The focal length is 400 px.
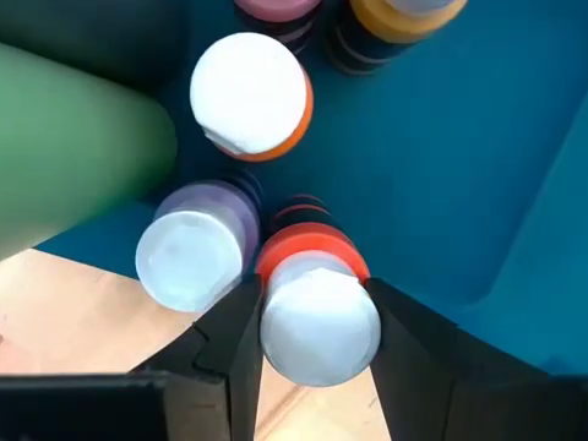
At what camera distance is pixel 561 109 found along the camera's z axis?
19.8 centimetres

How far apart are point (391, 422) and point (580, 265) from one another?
13.7 cm

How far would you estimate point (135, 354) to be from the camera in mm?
211

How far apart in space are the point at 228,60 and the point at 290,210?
0.08m

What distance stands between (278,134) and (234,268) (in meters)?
0.04

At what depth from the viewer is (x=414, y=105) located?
0.634 feet

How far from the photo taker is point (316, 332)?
0.283 feet

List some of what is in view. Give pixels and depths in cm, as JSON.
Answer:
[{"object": "red bottle", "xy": [312, 311], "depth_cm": 8.6}]

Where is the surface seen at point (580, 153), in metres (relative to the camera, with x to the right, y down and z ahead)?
(0.135, -0.031, 0.192)

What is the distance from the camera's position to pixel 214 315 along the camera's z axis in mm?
80

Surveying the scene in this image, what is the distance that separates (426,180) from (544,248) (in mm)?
64

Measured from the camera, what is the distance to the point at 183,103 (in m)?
0.18

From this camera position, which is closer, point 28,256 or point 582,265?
point 582,265

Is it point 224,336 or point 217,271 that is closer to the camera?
point 224,336

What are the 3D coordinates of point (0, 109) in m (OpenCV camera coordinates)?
(-0.047, -0.018, 0.061)

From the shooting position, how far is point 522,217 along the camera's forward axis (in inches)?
8.18

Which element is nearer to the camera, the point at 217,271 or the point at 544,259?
the point at 217,271

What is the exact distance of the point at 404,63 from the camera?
0.619ft
